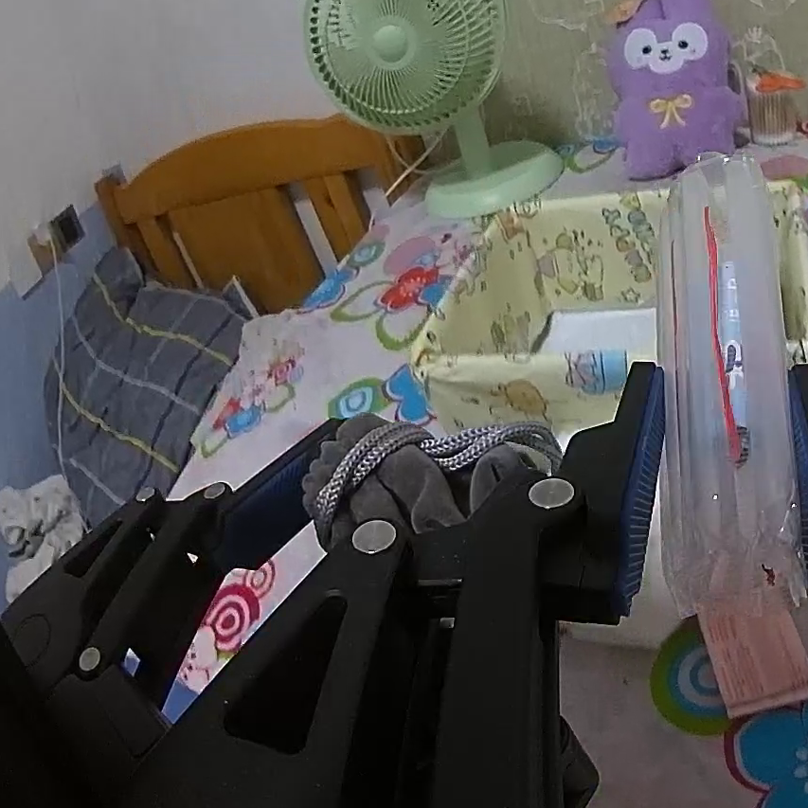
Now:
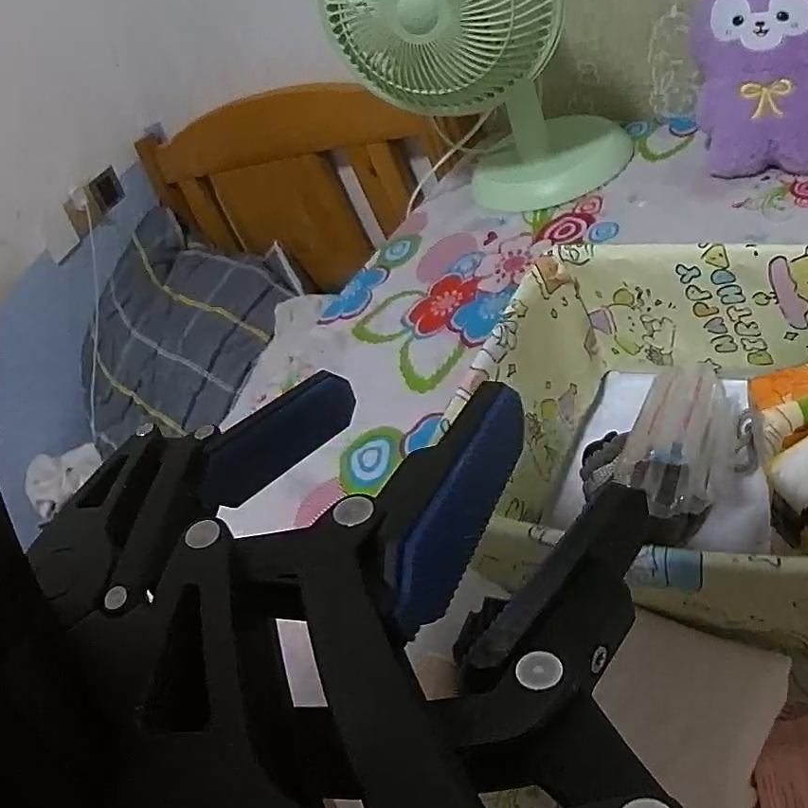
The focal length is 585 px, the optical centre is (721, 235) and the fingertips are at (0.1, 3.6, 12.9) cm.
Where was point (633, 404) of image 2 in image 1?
[573, 332]
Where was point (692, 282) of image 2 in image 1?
[615, 222]
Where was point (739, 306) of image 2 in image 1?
[650, 239]
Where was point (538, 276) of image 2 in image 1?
[500, 223]
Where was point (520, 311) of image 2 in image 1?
[488, 245]
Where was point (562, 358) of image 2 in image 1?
[518, 290]
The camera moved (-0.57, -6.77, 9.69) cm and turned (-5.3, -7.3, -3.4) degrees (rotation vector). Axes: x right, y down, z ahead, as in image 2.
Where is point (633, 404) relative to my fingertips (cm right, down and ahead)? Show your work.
Match in image 1: (573, 332)
Lens distortion: small
Without the rotation = (573, 332) rotated by (5.3, 7.3, 3.4) degrees = (648, 269)
Shift in y = 269 - 404 = -135 px
Pixels from centre = 269 - 235 = 34 px
Depth = (focal length * move down - pixels from centre * move ahead) / shift = (585 * (-6.77) - 34 * 9.69) / (-135) = (-3960.45 - 329.46) / (-135) = -4289.91 / (-135) = 31.8 cm
Right of the camera ≈ -5.0 cm
Down from the camera ≈ 9.5 cm
From the fingertips = (right, down, depth) - fingertips = (-5.0, 9.5, 31.8) - (0.1, 3.6, 12.9) = (-5.1, 5.9, 18.9) cm
Between the fingers? no
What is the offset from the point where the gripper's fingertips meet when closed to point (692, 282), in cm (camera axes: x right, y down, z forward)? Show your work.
Match in image 1: (615, 222)
Lens distortion: small
Without the rotation = (615, 222) rotated by (5.3, 7.3, 3.4) degrees = (693, 164)
Shift in y = 164 - 282 = -118 px
Pixels from centre = 164 - 235 = -71 px
Depth = (focal length * move down - pixels from centre * move ahead) / shift = (585 * (-6.77) - (-71) * 9.69) / (-118) = (-3960.45 - (-687.99)) / (-118) = -3272.46 / (-118) = 27.7 cm
Right of the camera = (x - centre x) * depth / focal length = (692 - 721) * 27.7 / 585 = -1.4 cm
Down from the camera = (y - centre y) * depth / focal length = (282 - 235) * 27.7 / 585 = 2.2 cm
From the fingertips = (right, down, depth) - fingertips = (-1.4, 2.2, 27.7) - (0.1, 3.6, 12.9) = (-1.5, -1.4, 14.8) cm
Between the fingers? no
